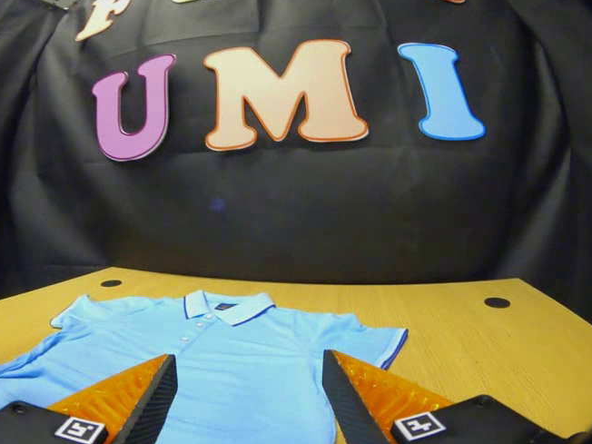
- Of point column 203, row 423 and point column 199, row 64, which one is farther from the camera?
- Point column 199, row 64.
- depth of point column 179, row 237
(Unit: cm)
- 67.8 cm.
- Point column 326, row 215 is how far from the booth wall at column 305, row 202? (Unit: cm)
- 5.5 cm.
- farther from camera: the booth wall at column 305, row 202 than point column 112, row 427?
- Yes.
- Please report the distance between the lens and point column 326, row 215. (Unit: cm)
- 63.4 cm.
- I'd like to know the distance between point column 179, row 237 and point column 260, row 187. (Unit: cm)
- 25.0 cm.
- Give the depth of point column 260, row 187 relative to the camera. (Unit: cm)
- 64.0 cm.
